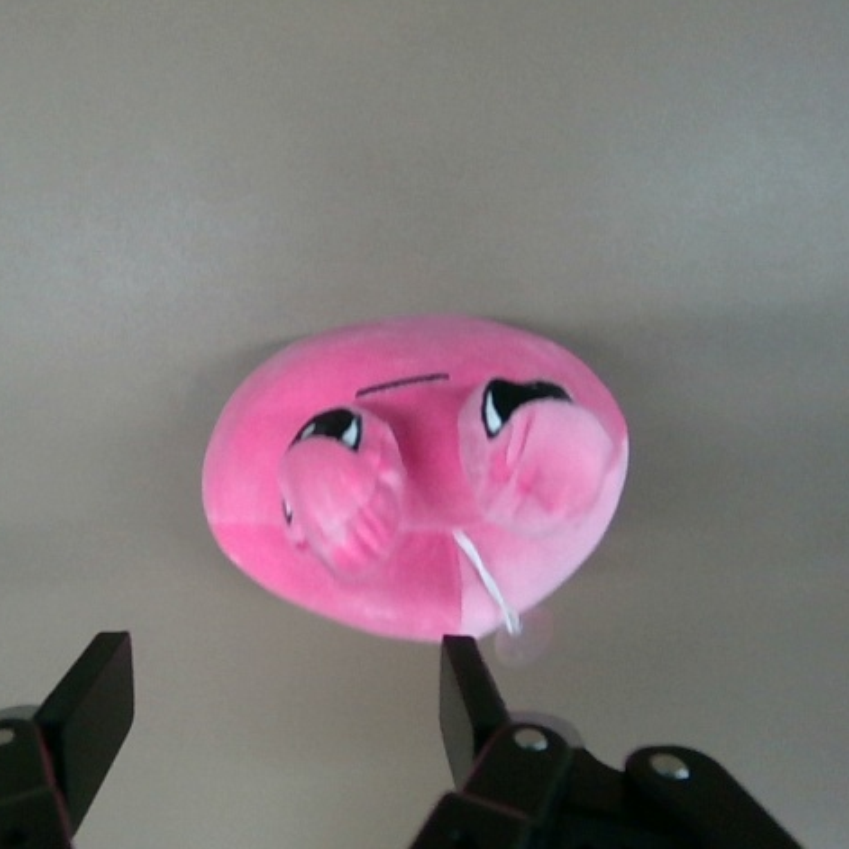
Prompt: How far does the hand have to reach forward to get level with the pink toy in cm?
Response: About 8.2cm.

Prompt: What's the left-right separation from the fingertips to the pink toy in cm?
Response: For the pink toy: 4.0cm right.

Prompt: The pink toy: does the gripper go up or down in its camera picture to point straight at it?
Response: Up, toward the pink toy.

